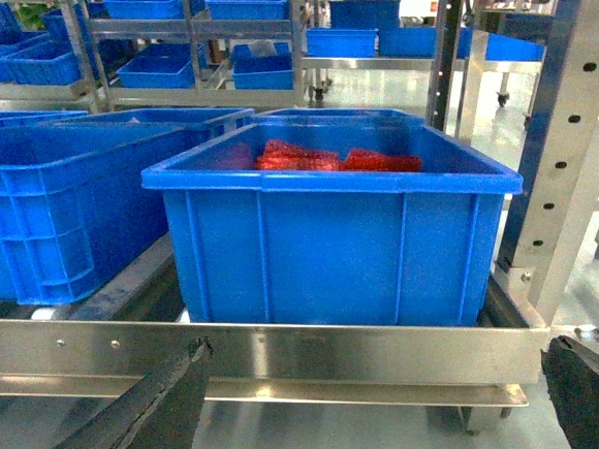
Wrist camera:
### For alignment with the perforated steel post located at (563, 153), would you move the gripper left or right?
Right

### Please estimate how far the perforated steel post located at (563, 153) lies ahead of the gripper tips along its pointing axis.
0.370 meters

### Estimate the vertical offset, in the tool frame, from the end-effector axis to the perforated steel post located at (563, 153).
Down: 0.057 meters

